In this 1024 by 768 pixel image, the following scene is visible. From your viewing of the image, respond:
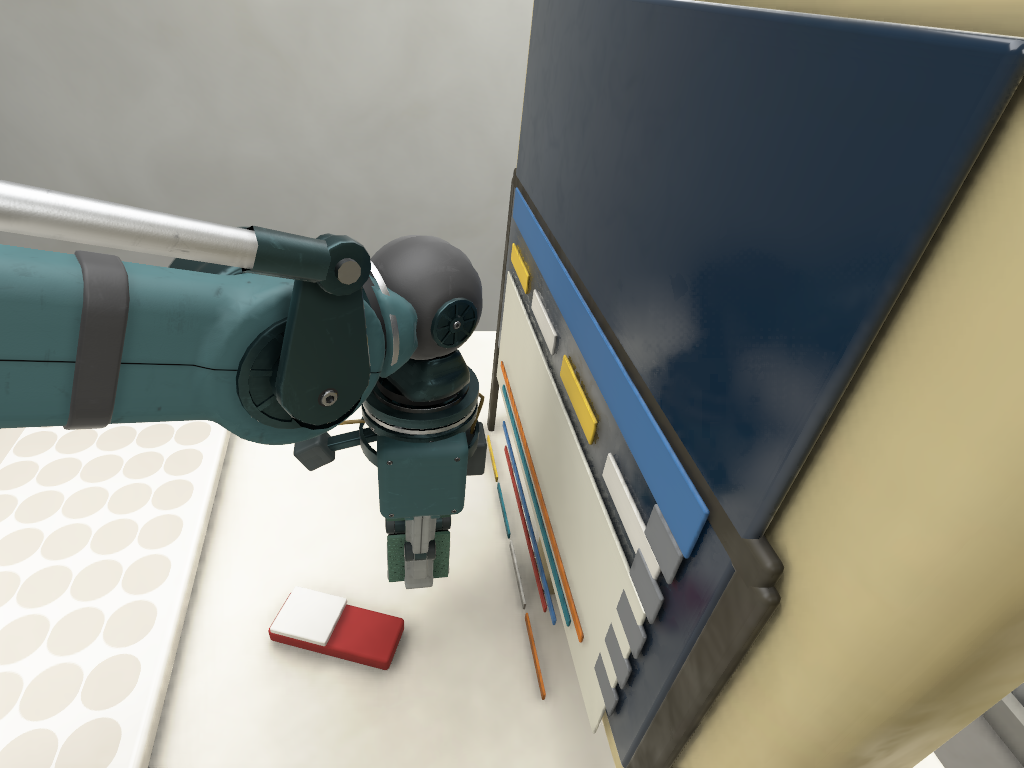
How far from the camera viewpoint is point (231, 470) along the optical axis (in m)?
0.760

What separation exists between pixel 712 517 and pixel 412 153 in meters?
1.848

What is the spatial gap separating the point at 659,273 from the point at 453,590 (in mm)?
480

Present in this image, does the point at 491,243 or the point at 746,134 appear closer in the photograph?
the point at 746,134

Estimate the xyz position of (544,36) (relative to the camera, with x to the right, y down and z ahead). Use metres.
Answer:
(0.030, -0.322, 0.515)

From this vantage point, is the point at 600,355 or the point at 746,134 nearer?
the point at 746,134

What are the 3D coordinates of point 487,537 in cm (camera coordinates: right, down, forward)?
(-3.1, 19.7, 71.3)

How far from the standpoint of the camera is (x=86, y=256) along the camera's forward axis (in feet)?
0.754

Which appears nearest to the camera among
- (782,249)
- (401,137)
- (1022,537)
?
(1022,537)

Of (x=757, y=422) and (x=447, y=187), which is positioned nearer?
(x=757, y=422)

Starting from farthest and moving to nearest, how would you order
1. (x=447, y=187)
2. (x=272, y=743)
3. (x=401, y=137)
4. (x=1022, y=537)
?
(x=447, y=187), (x=401, y=137), (x=272, y=743), (x=1022, y=537)

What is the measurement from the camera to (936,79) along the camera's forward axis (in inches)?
5.80

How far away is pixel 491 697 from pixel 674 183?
50.7cm

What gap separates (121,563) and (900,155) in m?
0.739

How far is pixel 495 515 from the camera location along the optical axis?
74.4cm

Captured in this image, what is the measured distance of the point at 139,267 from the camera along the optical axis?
24.5 cm

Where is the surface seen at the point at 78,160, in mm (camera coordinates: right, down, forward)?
(-1322, -682, 1694)

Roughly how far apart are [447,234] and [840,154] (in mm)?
1950

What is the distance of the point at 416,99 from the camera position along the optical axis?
1.759m

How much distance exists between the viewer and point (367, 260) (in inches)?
9.66

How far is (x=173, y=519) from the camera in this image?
65.3cm

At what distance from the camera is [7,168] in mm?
1674

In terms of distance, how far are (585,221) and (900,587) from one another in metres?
0.313
